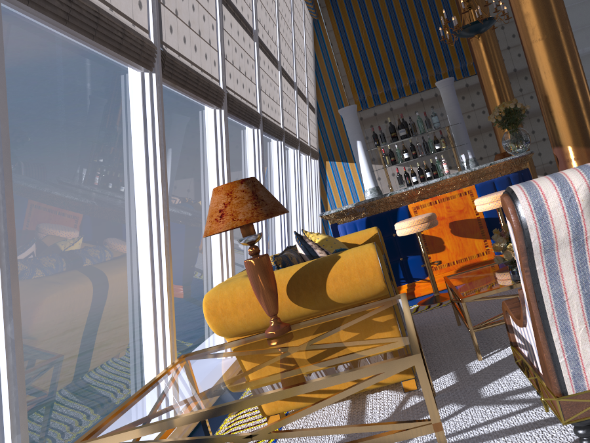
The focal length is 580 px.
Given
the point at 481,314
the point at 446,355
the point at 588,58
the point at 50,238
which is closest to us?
the point at 446,355

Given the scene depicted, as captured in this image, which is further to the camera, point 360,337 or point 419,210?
point 419,210

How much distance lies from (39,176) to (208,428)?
19433mm

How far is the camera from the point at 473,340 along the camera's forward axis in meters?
3.26

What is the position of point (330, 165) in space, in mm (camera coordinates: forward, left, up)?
(12381, -750, 1189)

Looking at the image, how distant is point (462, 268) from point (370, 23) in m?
7.82

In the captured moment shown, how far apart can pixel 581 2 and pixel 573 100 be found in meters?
7.12

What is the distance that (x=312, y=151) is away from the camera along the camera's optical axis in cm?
1114

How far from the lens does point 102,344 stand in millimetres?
20518

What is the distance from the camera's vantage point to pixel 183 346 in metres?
22.3

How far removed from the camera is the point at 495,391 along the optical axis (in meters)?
2.77

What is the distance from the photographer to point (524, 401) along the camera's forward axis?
8.36 feet

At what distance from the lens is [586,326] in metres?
1.72

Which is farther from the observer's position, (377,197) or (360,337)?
(377,197)

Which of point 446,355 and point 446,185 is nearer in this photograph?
point 446,355

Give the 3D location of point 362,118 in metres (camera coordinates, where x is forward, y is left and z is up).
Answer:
(12.26, -1.44, 2.18)

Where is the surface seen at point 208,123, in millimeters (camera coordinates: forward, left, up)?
(4362, 645, 727)

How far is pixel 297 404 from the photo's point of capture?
3224 mm

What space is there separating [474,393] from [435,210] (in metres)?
3.03

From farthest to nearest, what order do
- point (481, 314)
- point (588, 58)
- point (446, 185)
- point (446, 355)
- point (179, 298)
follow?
point (179, 298)
point (588, 58)
point (446, 185)
point (481, 314)
point (446, 355)

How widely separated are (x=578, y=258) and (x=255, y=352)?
3.30 ft

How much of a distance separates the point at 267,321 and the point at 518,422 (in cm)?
131

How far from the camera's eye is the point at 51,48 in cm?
2248
